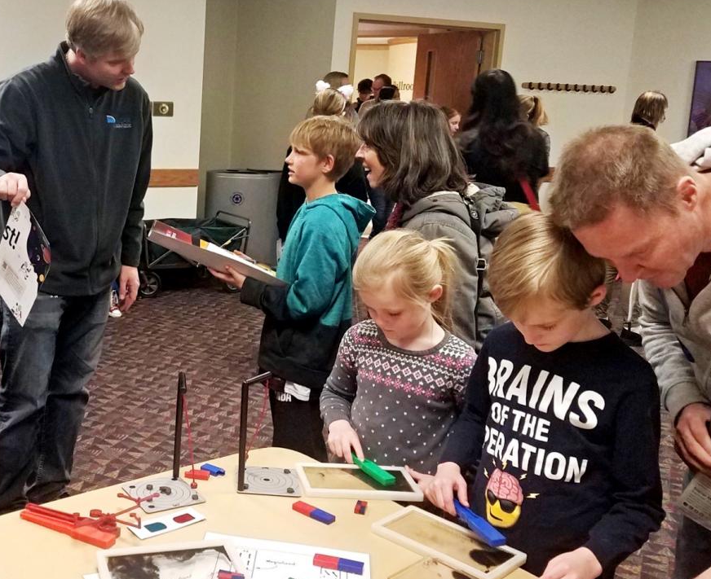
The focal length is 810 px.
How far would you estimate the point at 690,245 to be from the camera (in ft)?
4.01

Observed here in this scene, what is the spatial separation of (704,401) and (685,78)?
6132 mm

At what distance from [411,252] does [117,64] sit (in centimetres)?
96

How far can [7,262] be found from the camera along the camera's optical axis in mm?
2086

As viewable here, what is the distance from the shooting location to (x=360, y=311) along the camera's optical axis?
393 centimetres

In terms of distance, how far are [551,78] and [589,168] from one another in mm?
6217

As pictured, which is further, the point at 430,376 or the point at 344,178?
the point at 344,178

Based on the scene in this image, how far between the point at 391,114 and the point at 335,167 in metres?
0.30

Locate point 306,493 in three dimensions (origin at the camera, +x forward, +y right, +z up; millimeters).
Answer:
(1497, -91, -377)

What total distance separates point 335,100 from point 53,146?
202cm

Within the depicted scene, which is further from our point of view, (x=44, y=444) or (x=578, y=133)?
(x=44, y=444)

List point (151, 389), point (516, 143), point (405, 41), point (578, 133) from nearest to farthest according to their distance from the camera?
point (578, 133) → point (516, 143) → point (151, 389) → point (405, 41)

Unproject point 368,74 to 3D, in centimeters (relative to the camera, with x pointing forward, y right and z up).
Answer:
(1301, 22, 345)

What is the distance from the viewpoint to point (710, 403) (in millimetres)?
1436

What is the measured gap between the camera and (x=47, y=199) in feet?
7.18

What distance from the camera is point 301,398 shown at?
229 cm

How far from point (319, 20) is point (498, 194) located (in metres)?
4.39

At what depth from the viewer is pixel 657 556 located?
8.67 ft

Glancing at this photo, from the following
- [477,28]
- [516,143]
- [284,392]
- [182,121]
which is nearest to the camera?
[284,392]

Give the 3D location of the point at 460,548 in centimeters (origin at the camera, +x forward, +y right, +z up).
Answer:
(132, 17, -42)

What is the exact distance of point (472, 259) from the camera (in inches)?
81.1

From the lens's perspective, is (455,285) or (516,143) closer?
(455,285)

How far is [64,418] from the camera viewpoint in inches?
96.1
